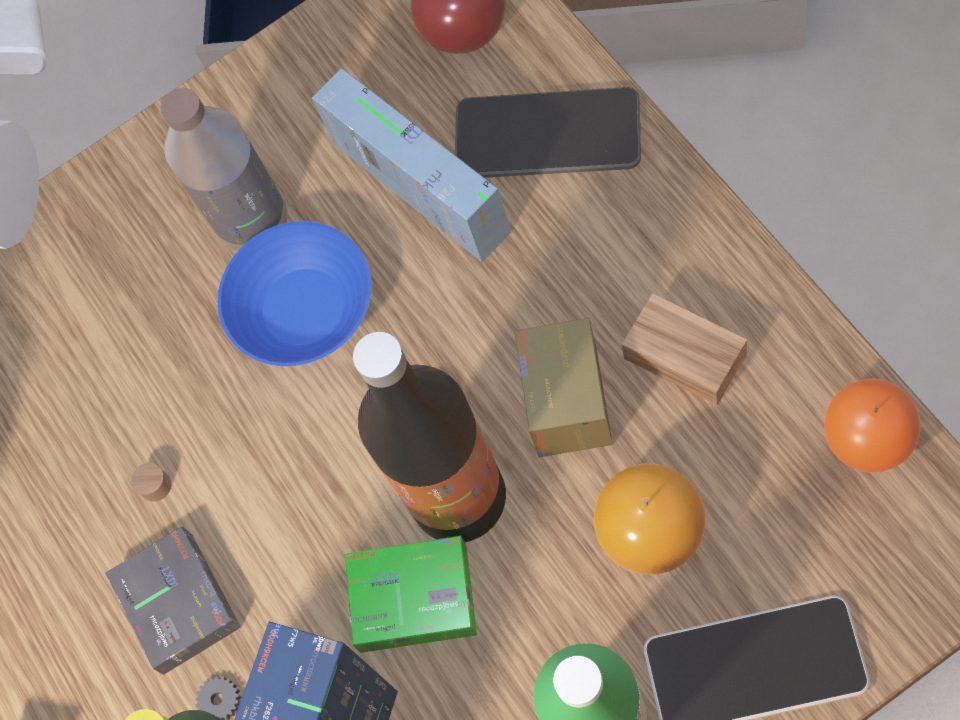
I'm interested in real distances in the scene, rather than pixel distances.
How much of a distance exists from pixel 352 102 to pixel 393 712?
0.484m

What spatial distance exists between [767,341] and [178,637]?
0.507 metres

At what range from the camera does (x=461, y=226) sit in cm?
129.8

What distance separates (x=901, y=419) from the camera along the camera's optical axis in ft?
3.874

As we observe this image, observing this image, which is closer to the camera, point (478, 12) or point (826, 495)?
point (826, 495)

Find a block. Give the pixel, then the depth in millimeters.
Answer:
(684,349), 1256 millimeters

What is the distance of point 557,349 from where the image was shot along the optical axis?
1236 millimetres

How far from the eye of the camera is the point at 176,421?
1.333m

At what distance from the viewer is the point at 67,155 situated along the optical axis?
8.252 ft

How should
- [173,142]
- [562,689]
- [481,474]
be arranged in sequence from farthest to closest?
1. [173,142]
2. [481,474]
3. [562,689]

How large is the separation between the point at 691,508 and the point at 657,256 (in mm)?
239

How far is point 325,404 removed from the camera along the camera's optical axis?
4.326 feet

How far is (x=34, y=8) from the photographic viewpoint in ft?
3.871

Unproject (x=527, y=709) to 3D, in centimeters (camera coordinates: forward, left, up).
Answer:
(120.5, -3.5, -25.7)

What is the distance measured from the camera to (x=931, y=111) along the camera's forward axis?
2.322 metres

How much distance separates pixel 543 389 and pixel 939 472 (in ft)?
0.992

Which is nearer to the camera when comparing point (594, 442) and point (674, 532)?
point (674, 532)

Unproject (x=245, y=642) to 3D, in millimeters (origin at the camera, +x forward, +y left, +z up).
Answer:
(1256, 180, -217)

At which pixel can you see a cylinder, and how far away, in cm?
(151,482), 129.5 cm
